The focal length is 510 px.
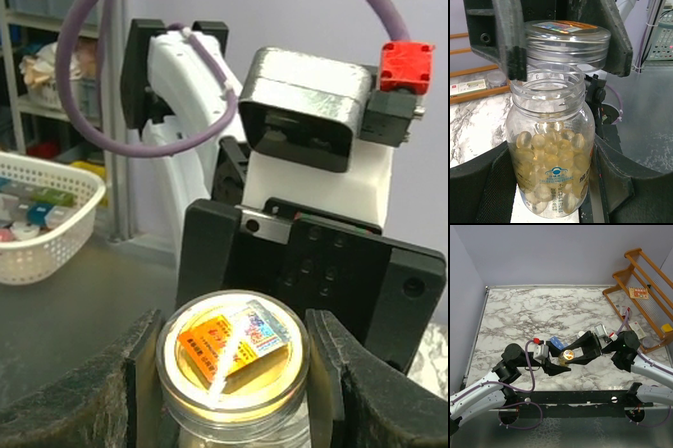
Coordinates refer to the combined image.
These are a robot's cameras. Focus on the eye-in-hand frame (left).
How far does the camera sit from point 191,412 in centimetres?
11.8

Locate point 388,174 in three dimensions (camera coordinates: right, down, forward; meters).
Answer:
(0.067, -0.020, 0.202)

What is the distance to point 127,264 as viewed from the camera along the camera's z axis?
0.779 meters

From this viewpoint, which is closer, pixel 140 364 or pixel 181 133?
pixel 140 364

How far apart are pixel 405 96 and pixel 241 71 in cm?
52.7

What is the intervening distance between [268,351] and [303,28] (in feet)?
1.890

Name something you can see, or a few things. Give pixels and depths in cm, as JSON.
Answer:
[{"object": "orange label", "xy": [233, 342], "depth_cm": 12.7}]

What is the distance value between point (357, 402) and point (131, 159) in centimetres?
74.3

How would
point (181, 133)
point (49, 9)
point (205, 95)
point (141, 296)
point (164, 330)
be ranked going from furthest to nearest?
point (49, 9) > point (141, 296) > point (181, 133) > point (205, 95) > point (164, 330)

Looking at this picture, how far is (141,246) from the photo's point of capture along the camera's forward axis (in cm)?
81.9

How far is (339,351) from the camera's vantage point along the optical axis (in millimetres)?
103

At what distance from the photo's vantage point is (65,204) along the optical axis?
82.2 cm

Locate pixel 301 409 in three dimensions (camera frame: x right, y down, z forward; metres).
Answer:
(0.022, 0.052, 0.138)

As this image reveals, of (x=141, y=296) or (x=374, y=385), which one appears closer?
(x=374, y=385)

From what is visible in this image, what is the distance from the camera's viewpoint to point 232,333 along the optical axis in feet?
0.424

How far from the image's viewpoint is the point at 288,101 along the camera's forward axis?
6.65 inches

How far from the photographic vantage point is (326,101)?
0.548 feet

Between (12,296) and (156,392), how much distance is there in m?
0.637
